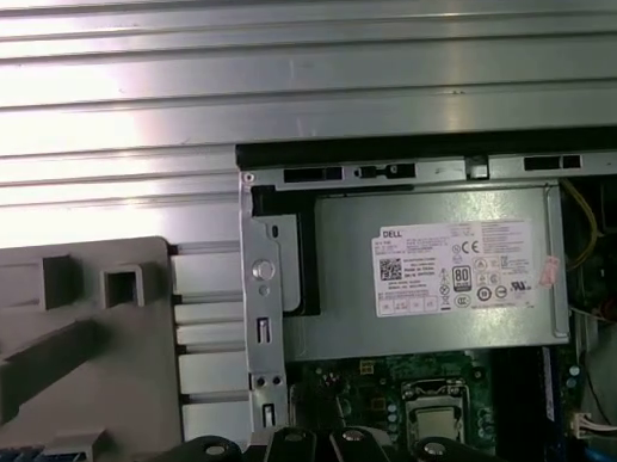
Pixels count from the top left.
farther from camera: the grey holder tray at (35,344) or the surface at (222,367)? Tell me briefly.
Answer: It's the surface at (222,367).
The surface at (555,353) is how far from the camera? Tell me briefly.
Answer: That's 353 mm.
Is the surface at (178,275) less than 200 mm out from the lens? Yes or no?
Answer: no
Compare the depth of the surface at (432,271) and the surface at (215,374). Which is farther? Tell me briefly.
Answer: That's the surface at (215,374).
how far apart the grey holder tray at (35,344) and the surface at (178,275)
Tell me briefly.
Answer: Straight line: 118 mm.
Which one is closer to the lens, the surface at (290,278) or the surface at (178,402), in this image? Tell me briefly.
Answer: The surface at (290,278) is closer.
